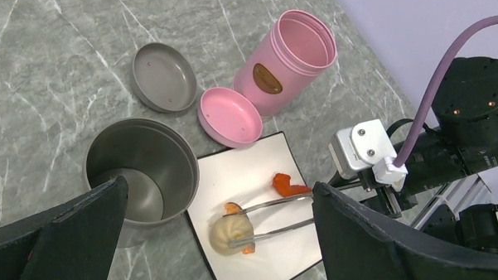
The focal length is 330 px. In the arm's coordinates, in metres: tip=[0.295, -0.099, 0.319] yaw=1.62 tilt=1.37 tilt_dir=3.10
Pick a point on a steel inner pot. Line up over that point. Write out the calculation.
Steel inner pot: pixel (141, 169)
Spot straight below the gripper: (129, 264)
Error right in the picture: about -0.004 m
Error up in the picture: about 0.118 m
Picture right, in the arm's axes = (cos(yaw), sin(yaw)) = (cos(1.62), sin(1.62)) = (-0.049, 0.999)
Picture up, in the arm's axes = (-sin(yaw), cos(yaw)) = (-0.999, -0.049)
Move = error right * picture right + error up * picture up = -0.004 * (-0.049, 0.999) + 0.118 * (-0.999, -0.049) = (-0.118, -0.010) m
Target = tip + move = (0.295, -0.099) + (-0.118, -0.010) = (0.177, -0.109) m
Length of the move = sqrt((-0.118)^2 + (-0.010)^2) = 0.118 m
Lined up before moving (within 0.02 m)? 0.118 >= 0.02, so no
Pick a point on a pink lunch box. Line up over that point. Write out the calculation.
Pink lunch box: pixel (292, 56)
Spot straight below the gripper: (129, 264)
Error right in the picture: about 0.161 m
Error up in the picture: about 0.267 m
Picture right, in the arm's axes = (cos(yaw), sin(yaw)) = (cos(1.62), sin(1.62)) = (-0.049, 0.999)
Picture up, in the arm's axes = (-sin(yaw), cos(yaw)) = (-0.999, -0.049)
Move = error right * picture right + error up * picture up = 0.161 * (-0.049, 0.999) + 0.267 * (-0.999, -0.049) = (-0.275, 0.148) m
Target = tip + move = (0.295, -0.099) + (-0.275, 0.148) = (0.020, 0.049) m
Length of the move = sqrt((-0.275)^2 + 0.148^2) = 0.312 m
Lined up before moving (within 0.02 m)? 0.312 >= 0.02, so no
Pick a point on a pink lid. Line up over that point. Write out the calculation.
Pink lid: pixel (230, 117)
Spot straight below the gripper: (129, 264)
Error right in the picture: about 0.128 m
Error up in the picture: about 0.242 m
Picture right, in the arm's axes = (cos(yaw), sin(yaw)) = (cos(1.62), sin(1.62)) = (-0.049, 0.999)
Picture up, in the arm's axes = (-sin(yaw), cos(yaw)) = (-0.999, -0.049)
Move = error right * picture right + error up * picture up = 0.128 * (-0.049, 0.999) + 0.242 * (-0.999, -0.049) = (-0.248, 0.116) m
Target = tip + move = (0.295, -0.099) + (-0.248, 0.116) = (0.047, 0.017) m
Length of the move = sqrt((-0.248)^2 + 0.116^2) = 0.274 m
Lined up before moving (within 0.02 m)? 0.274 >= 0.02, so no
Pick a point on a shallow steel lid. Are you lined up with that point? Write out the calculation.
Shallow steel lid: pixel (164, 77)
Spot straight below the gripper: (129, 264)
Error right in the picture: about 0.011 m
Error up in the picture: about 0.286 m
Picture right, in the arm's axes = (cos(yaw), sin(yaw)) = (cos(1.62), sin(1.62)) = (-0.049, 0.999)
Picture up, in the arm's axes = (-sin(yaw), cos(yaw)) = (-0.999, -0.049)
Move = error right * picture right + error up * picture up = 0.011 * (-0.049, 0.999) + 0.286 * (-0.999, -0.049) = (-0.286, -0.003) m
Target = tip + move = (0.295, -0.099) + (-0.286, -0.003) = (0.009, -0.102) m
Length of the move = sqrt((-0.286)^2 + (-0.003)^2) = 0.286 m
Lined up (within 0.02 m)? 0.286 >= 0.02, so no
